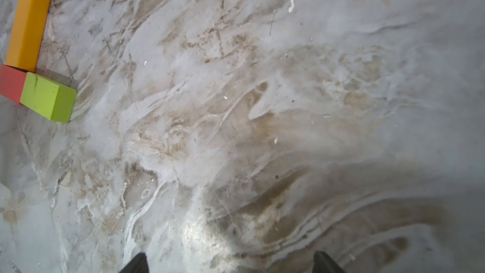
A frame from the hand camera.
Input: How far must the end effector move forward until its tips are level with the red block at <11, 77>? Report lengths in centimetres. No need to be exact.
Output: around 16 cm
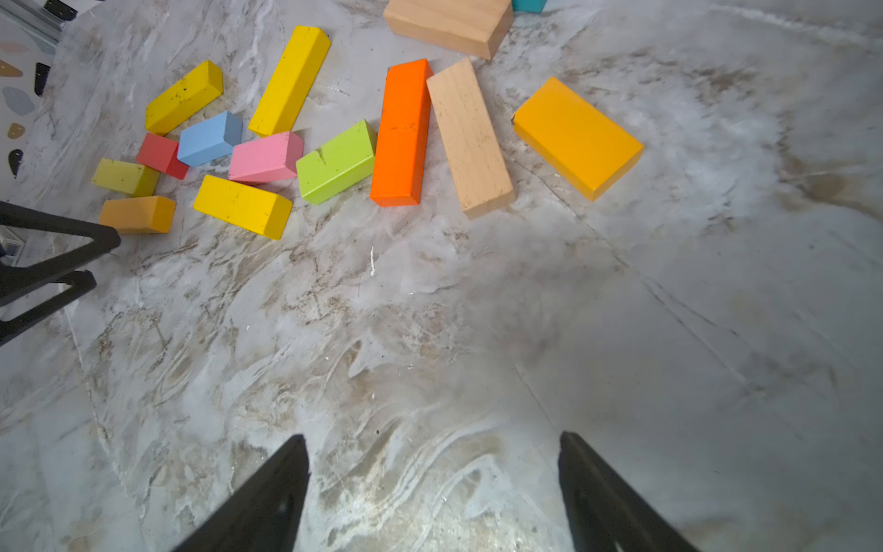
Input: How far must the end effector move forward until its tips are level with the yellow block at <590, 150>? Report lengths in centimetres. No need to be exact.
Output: around 10 cm
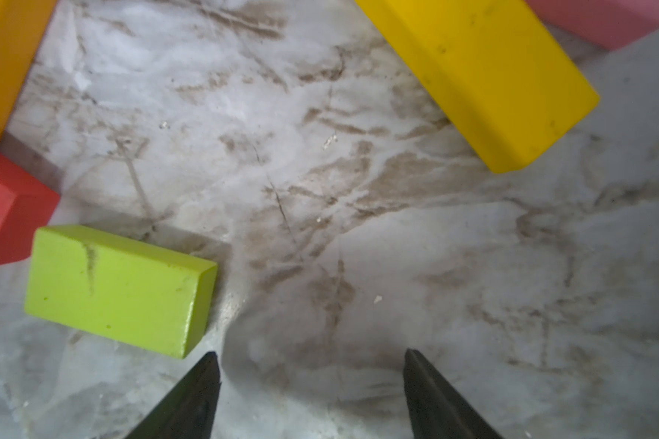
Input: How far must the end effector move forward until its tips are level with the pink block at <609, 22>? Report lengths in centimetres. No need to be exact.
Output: around 3 cm
